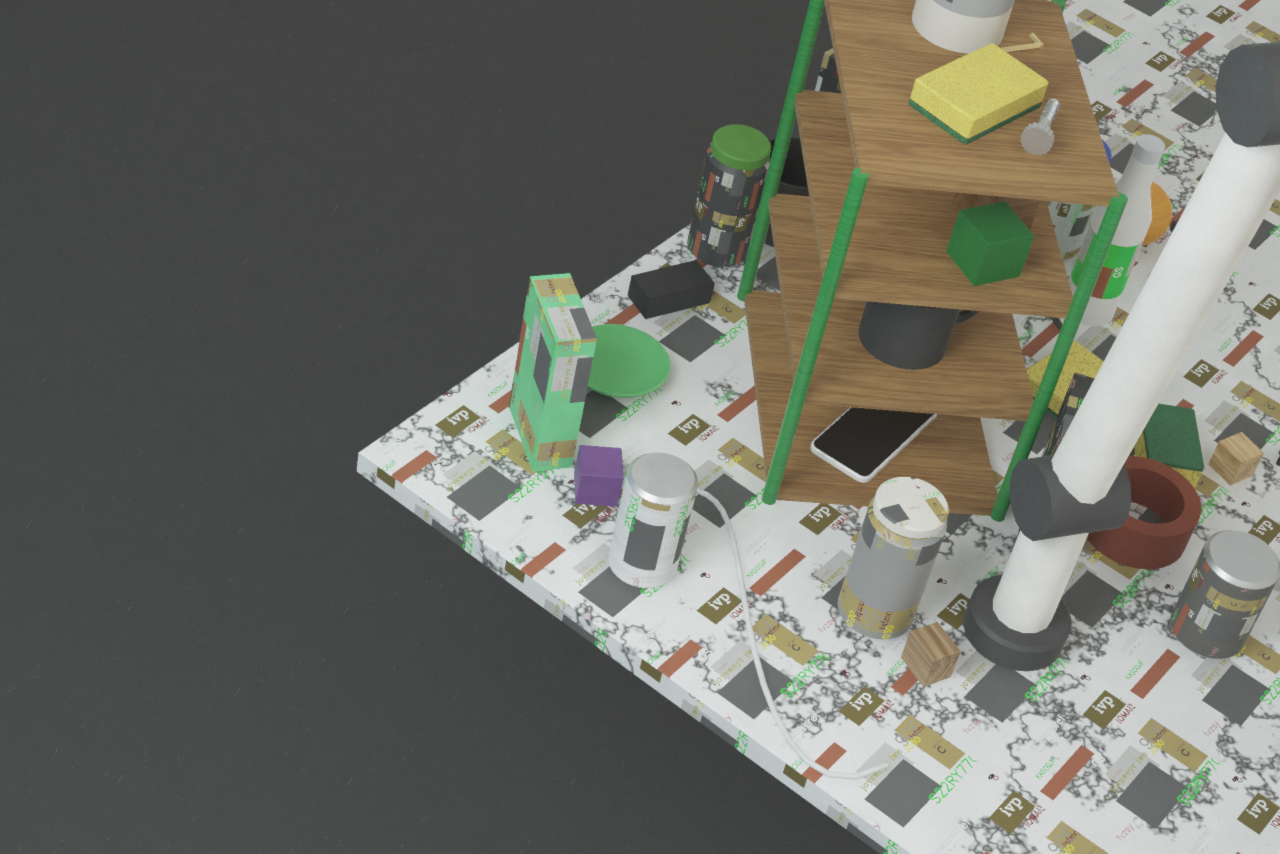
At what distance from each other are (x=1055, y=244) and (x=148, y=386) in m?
1.433

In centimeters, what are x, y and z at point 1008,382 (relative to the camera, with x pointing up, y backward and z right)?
(4.3, -225.5, 35.7)

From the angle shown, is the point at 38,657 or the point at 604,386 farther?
the point at 38,657

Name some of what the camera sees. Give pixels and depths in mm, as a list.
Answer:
- bolt (1041, 131): 2054 mm
- hex key (1027, 46): 2187 mm

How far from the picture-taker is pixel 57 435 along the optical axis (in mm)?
3070

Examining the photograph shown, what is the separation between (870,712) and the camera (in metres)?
2.119

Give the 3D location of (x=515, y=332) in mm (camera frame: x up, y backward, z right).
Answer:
(136, -3355, -179)

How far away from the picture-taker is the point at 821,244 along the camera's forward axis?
84.54 inches

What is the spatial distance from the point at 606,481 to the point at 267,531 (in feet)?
2.965

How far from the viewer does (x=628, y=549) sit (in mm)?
2151

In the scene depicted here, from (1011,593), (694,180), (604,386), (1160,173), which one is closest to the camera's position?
(1011,593)

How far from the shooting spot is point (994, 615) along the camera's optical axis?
2.181 meters

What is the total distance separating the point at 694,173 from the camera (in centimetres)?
368.9

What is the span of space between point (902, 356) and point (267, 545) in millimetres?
1074

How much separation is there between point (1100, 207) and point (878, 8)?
42.0 centimetres

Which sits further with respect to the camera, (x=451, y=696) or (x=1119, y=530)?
(x=451, y=696)

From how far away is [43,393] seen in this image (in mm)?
3120

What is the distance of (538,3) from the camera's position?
155.84 inches
